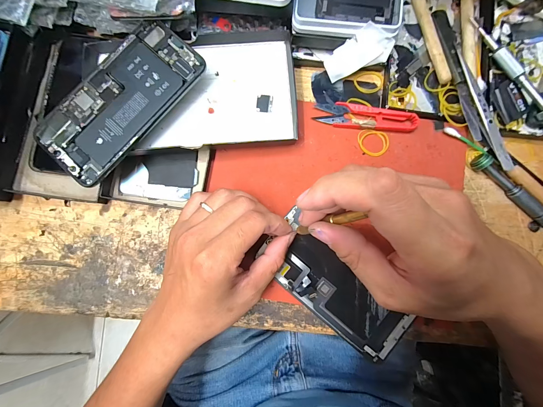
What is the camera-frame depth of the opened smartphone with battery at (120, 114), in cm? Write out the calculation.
Edges: (58, 165), (182, 40)
Real size parallel to the image plane ≈ 15.9 cm
Size in pixels = √((182 − 58)² + (165 − 40)²) = 176 px
Focal length ≈ 250 px
Depth = focal length × real size / size in pixels = 250 × 15.9 / 176 = 22.6 cm
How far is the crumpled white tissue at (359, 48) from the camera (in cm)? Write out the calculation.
Edges: (331, 82), (392, 34)
Real size parallel to the image plane ≈ 7.7 cm
Size in pixels = √((392 − 331)² + (82 − 34)²) = 78 px
Depth = focal length × real size / size in pixels = 250 × 7.7 / 78 = 24.7 cm
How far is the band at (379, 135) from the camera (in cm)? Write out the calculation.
Edges: (357, 141), (389, 141)
Real size parallel to the image plane ≈ 3.3 cm
Size in pixels = 389 − 357 = 32 px
Depth = focal length × real size / size in pixels = 250 × 3.3 / 32 = 25.8 cm
